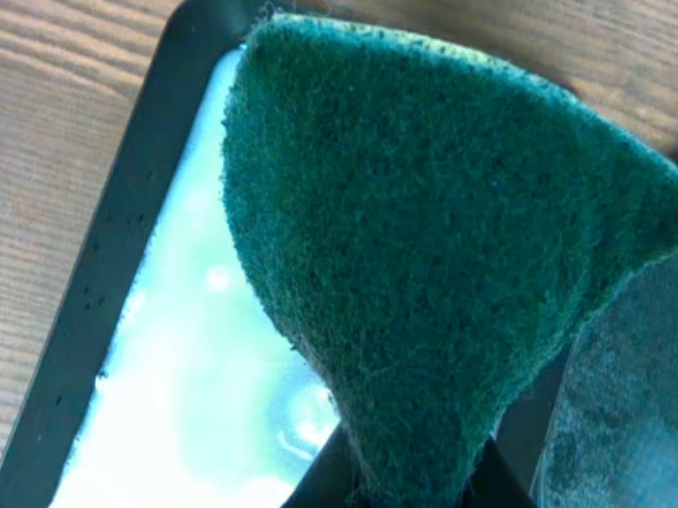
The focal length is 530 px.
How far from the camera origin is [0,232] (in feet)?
0.808

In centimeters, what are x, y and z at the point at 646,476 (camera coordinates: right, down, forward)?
(14.1, 10.3, 22.6)

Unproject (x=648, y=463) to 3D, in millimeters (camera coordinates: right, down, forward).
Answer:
(142, 97, 226)

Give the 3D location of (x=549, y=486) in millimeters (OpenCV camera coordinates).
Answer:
(95, 105, 229)

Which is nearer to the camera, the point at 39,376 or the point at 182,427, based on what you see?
the point at 39,376

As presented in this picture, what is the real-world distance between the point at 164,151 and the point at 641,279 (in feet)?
0.723

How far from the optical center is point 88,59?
0.249m

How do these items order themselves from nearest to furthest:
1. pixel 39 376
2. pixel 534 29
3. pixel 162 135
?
pixel 39 376 < pixel 162 135 < pixel 534 29

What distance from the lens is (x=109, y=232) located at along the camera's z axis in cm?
21.1

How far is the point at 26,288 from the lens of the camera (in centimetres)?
24.4

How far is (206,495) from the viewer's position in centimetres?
23.2

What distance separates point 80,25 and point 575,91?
0.232 meters

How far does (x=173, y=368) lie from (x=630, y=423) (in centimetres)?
20.5

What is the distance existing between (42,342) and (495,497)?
233mm

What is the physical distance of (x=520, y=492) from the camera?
0.197ft

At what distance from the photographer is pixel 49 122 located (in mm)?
248

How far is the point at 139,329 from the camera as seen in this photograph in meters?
0.237

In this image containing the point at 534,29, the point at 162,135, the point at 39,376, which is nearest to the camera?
the point at 39,376

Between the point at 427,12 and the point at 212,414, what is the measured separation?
20.8 cm

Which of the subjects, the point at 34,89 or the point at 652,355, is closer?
the point at 652,355

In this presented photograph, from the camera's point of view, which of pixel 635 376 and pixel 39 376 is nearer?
pixel 39 376

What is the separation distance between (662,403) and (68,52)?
0.315 m

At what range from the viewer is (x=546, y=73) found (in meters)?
0.241
